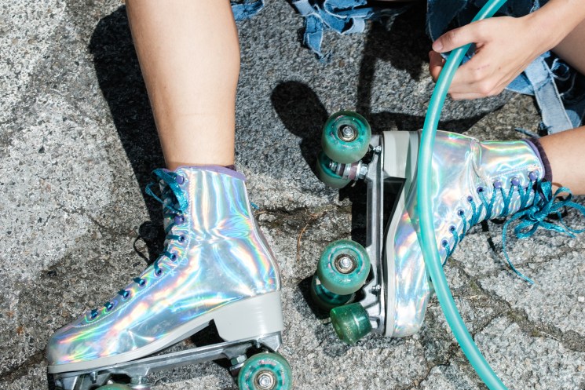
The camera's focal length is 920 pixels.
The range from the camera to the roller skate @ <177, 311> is 0.964 m.
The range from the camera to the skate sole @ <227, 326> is 0.968 m.
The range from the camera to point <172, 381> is 1.030 m.
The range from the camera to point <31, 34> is 1.156 m.
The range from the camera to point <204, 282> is 0.964 m.
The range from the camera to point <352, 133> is 1.005 m.
